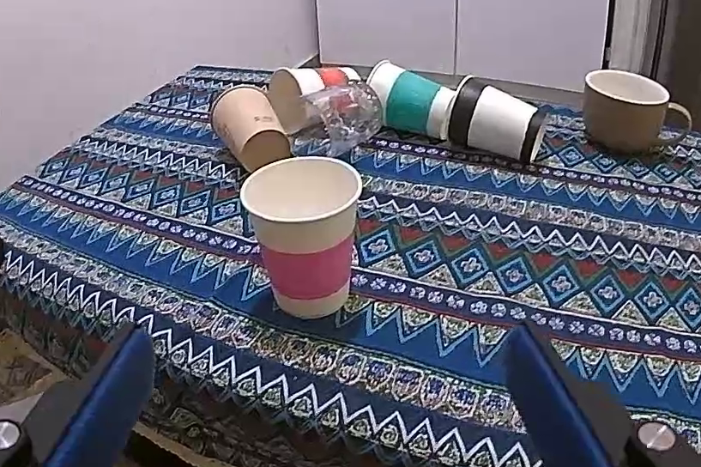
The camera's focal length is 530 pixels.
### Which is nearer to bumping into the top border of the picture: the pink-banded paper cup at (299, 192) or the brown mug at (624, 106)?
the brown mug

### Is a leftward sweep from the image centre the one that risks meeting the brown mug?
no

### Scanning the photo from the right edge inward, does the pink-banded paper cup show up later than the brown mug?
yes

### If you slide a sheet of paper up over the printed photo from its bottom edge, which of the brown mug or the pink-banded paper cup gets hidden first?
the pink-banded paper cup

